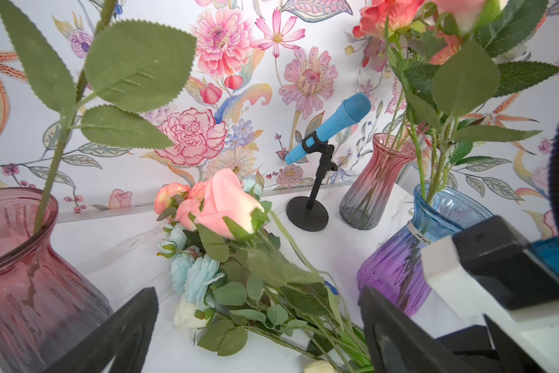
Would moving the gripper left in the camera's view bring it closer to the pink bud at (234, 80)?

yes

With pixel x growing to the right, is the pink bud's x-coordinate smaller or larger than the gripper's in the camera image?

smaller

